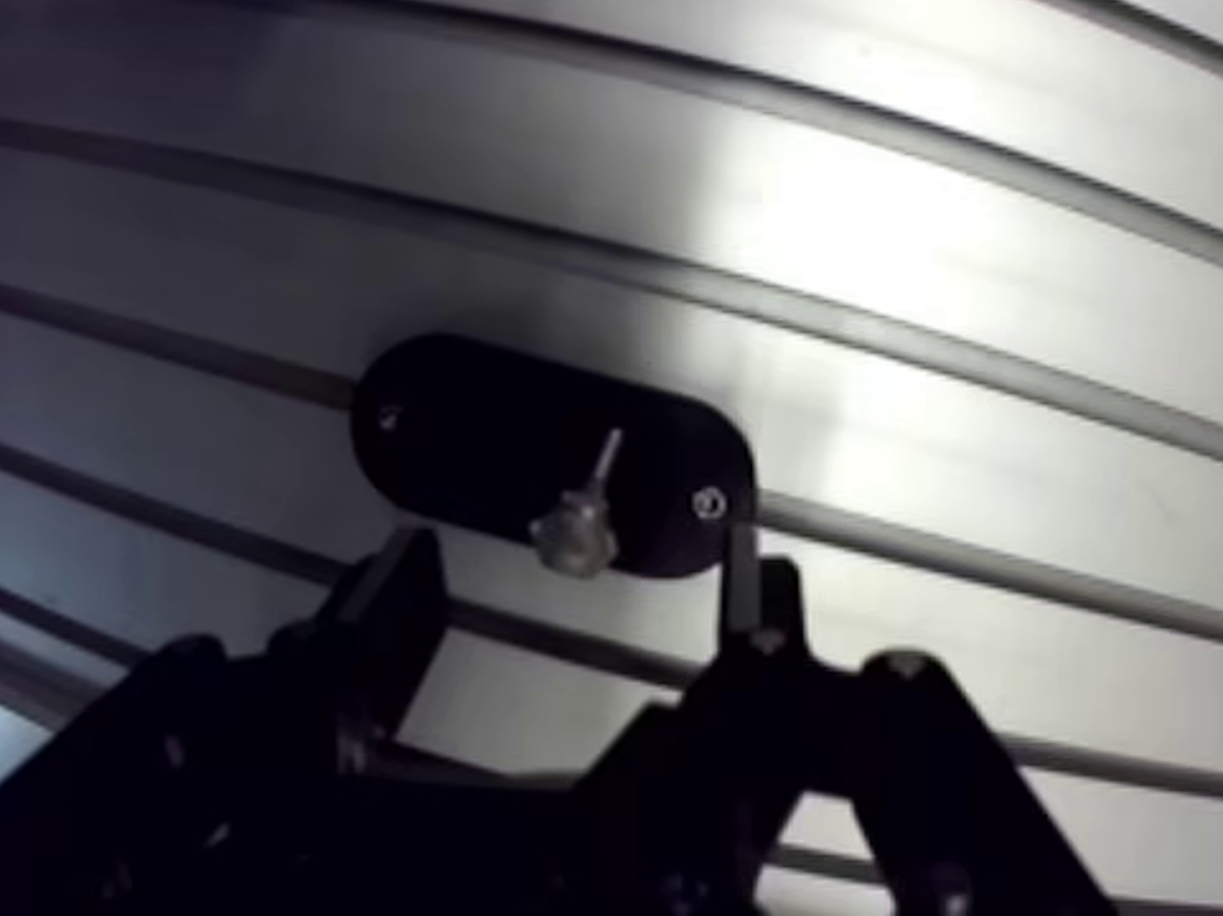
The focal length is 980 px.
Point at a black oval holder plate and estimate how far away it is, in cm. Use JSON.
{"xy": [481, 423], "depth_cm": 23.1}
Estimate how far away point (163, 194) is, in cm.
22.6
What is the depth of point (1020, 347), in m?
0.237
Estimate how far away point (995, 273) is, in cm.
23.4
